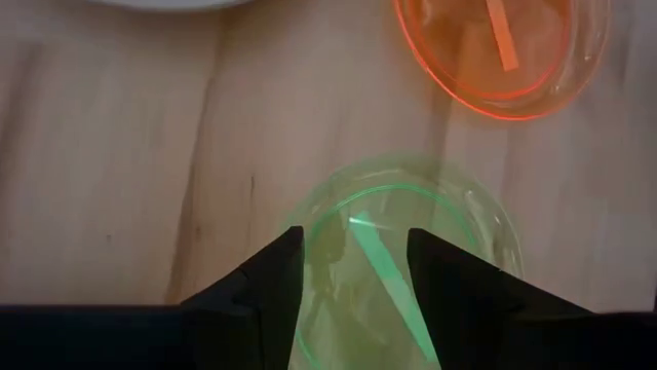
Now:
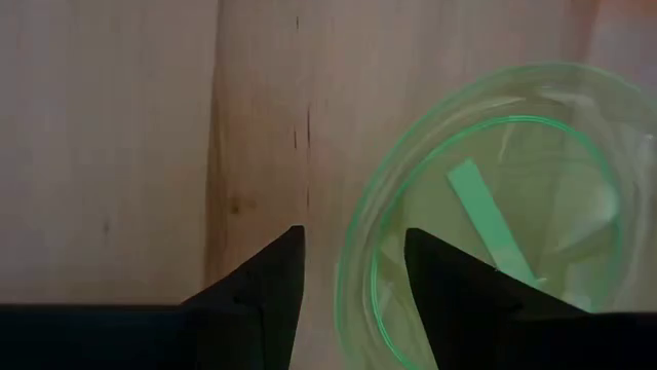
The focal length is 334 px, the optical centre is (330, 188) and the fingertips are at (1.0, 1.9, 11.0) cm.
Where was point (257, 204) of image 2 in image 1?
[214, 226]
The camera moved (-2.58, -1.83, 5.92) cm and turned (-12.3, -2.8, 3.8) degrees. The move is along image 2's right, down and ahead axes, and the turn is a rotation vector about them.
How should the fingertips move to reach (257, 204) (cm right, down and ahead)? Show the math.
Match in image 1: (214, 226)
Lens distortion: small
Corrected for the turn = (214, 226) rotated by (12.3, 2.8, -3.8) degrees = (233, 161)
Shift in y = 161 - 204 = -43 px
Pixels from centre = 161 - 188 = -27 px
Depth = (focal length × move down - pixels from centre × move ahead) / shift = (334 × (-1.83) - (-27) × 5.92) / (-43) = (-611.22 - (-159.84)) / (-43) = -451.38 / (-43) = 10.5 cm
Right of the camera = (x - centre x) × depth / focal length = (257 - 330) × 10.5 / 334 = -2.3 cm
Down from the camera = (y - centre y) × depth / focal length = (204 - 188) × 10.5 / 334 = 0.5 cm
Offset = (right, down, depth) - fingertips = (-2.3, 0.5, 10.5) - (1.0, 1.9, 11.0) = (-3.3, -1.4, -0.5) cm
If I closed now, would that point be between the fingertips? maybe
